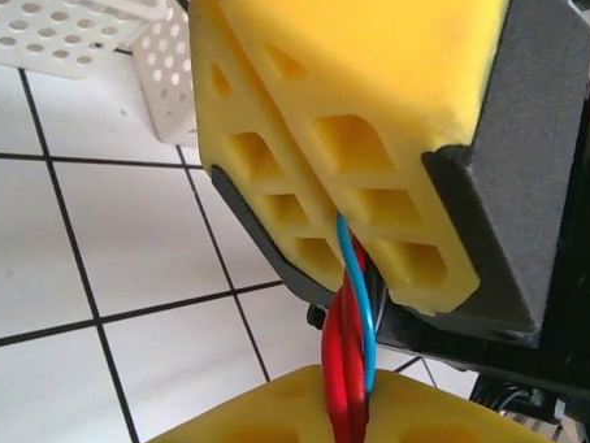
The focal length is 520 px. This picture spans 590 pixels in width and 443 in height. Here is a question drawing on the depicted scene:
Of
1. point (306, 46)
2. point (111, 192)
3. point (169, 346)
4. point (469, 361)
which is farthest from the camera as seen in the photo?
point (111, 192)

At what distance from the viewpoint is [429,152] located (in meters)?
0.063

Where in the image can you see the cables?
[339,335]

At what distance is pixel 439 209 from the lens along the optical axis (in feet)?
0.227

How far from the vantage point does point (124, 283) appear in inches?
11.79

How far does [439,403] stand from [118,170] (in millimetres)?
297

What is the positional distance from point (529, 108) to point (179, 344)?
269 millimetres

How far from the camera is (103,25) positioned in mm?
298

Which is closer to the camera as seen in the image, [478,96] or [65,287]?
[478,96]

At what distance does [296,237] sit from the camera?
0.323 ft

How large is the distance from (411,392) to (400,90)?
4.7cm

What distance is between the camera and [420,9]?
64 mm

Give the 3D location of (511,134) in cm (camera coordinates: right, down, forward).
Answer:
(3.0, -1.2, 6.9)

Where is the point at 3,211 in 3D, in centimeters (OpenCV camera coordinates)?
(-14.7, -0.5, 27.0)

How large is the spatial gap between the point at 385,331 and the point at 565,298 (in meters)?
0.035

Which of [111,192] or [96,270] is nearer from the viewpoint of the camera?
[96,270]

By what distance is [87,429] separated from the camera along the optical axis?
0.816ft

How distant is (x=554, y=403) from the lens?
13.7 centimetres
